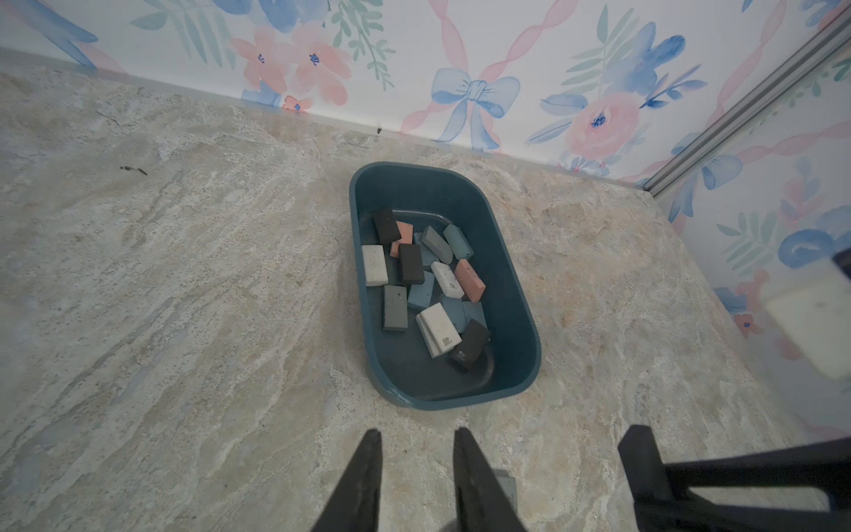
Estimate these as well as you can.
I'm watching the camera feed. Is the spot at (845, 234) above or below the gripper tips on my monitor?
Above
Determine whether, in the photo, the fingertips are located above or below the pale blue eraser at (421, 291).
Below
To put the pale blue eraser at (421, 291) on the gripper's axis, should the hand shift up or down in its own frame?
Down
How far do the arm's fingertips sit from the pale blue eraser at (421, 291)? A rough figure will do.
Roughly 0.23 metres
